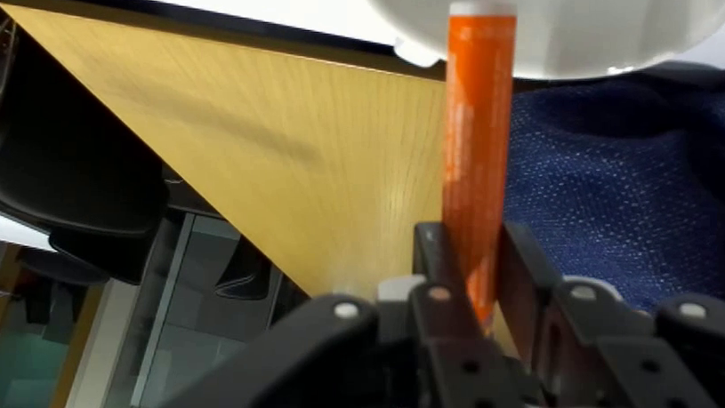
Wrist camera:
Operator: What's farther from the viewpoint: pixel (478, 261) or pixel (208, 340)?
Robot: Probably pixel (208, 340).
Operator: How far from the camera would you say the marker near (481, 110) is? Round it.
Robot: 6 in from the camera.
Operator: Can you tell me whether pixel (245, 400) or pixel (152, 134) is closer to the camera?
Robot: Pixel (245, 400), by the look of it.
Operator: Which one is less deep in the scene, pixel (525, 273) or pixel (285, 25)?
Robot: Pixel (525, 273), it seems.
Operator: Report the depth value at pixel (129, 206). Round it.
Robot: 41 in or so.
